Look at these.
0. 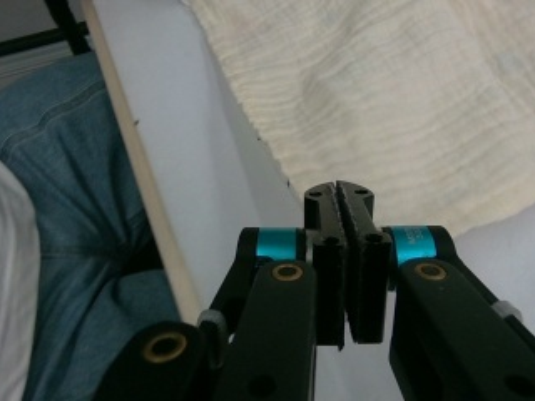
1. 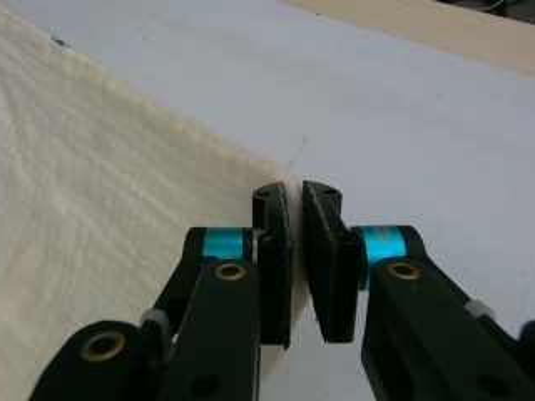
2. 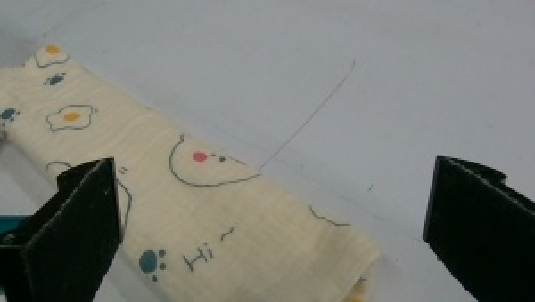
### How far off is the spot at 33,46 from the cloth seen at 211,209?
0.281 meters

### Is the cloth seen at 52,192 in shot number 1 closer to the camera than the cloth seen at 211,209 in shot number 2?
no

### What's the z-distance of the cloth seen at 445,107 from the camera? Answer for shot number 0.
0.198 meters

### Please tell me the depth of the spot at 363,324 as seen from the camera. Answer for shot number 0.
0.080 meters

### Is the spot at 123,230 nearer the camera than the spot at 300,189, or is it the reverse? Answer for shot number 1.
the spot at 300,189

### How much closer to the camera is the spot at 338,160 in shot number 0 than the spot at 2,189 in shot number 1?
0.044 meters

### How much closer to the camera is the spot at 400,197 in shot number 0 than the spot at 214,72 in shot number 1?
0.098 meters

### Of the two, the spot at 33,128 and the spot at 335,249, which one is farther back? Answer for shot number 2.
the spot at 33,128

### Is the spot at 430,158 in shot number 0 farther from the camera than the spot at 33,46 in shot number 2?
no

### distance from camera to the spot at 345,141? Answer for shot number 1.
0.218 meters

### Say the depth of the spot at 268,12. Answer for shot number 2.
0.318 meters

